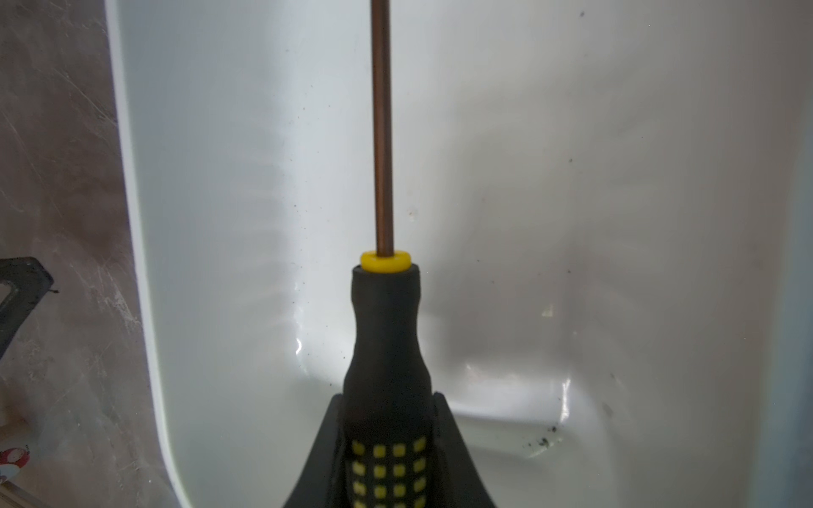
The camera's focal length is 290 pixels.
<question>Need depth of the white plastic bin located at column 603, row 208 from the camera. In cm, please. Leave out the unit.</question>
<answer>10.0</answer>
